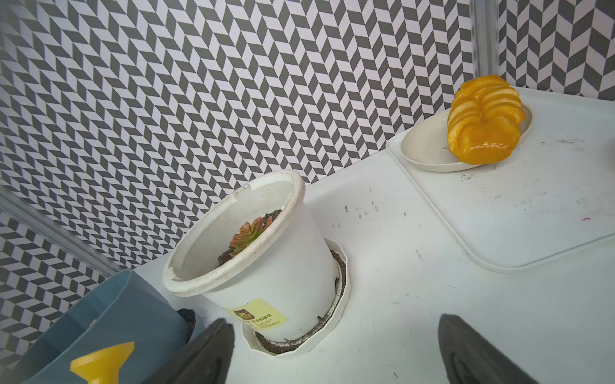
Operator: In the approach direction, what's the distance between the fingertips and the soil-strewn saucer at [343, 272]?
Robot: Roughly 16.0 centimeters
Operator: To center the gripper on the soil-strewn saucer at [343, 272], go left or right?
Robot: Right
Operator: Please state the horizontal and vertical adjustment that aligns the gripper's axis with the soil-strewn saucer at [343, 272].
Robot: 3.0 centimeters to the right, then 12.8 centimeters down
